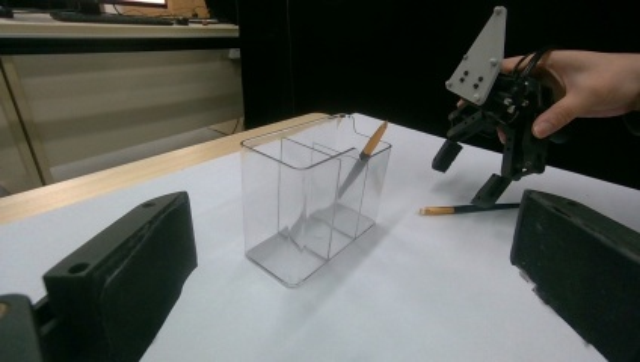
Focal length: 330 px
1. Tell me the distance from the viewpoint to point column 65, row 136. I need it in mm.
1281 mm
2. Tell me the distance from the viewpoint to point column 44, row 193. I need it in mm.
364 mm
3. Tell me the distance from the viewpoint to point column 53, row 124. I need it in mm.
1235 mm
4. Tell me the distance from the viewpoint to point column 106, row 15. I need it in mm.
1448 mm
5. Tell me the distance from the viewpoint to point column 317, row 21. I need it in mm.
1384 mm
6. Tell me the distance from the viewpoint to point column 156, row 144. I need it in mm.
1616 mm
